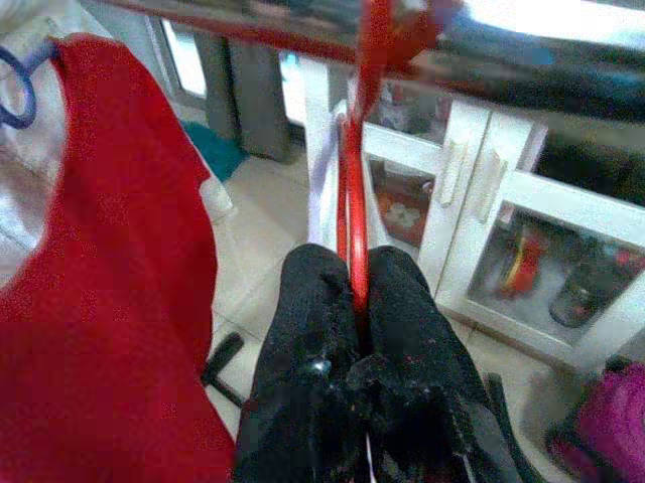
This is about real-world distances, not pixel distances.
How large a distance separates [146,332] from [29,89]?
0.19m

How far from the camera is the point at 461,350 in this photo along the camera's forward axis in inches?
2.61

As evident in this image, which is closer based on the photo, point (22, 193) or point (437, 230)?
point (22, 193)

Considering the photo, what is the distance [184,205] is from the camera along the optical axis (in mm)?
435

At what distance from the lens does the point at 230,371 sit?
0.96 metres

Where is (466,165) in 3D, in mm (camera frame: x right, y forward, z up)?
(262, 743, 128)

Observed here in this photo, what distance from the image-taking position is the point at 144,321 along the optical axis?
325 mm

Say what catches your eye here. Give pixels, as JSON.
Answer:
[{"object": "red hanger", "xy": [355, 151]}]

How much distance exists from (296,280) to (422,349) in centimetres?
2.8

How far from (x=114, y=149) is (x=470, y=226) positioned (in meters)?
0.70

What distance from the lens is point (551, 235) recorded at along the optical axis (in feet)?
2.71

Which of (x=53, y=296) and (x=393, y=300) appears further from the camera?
(x=53, y=296)

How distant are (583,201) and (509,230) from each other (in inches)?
8.79

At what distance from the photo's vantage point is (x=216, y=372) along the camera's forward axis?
949 millimetres

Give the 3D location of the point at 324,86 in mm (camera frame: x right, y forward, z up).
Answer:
(3, 773, 285)

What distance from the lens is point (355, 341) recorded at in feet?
0.22

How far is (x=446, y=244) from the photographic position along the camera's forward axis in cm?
90.7

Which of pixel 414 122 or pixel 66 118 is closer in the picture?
pixel 66 118
